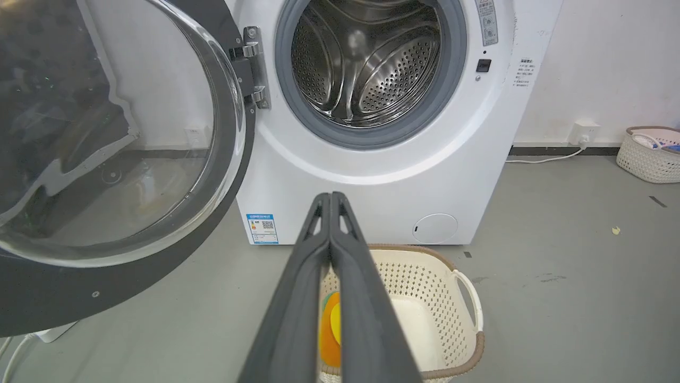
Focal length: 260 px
What's the depth of the point at (221, 16) in this frame in cm? Leave out the unit.
35.9
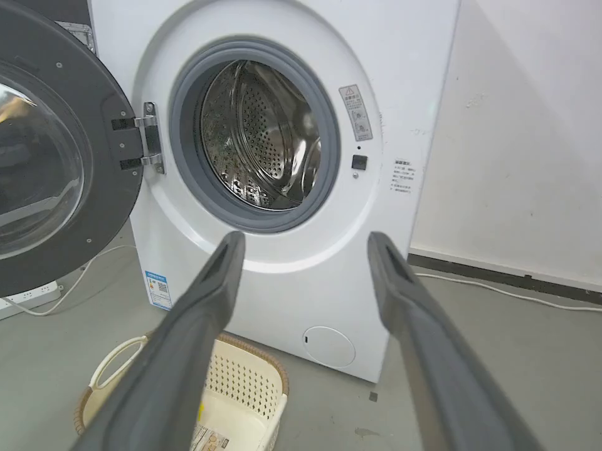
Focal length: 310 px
What's the depth of the point at (510, 320) in this frame in cm? Leave out the unit.
86.4
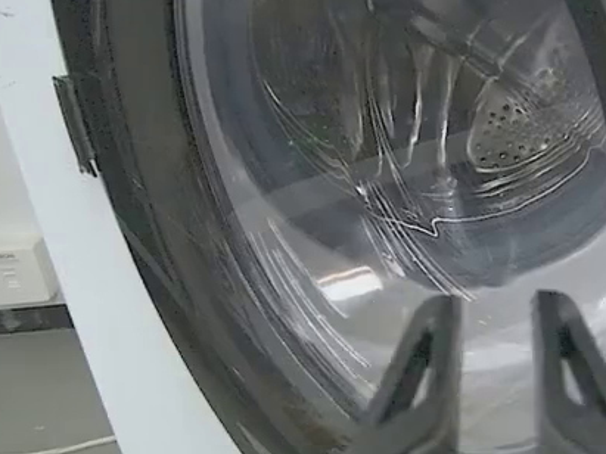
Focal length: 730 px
What's the depth of the point at (49, 177) in this frame in cm? Leave out the unit.
55.4
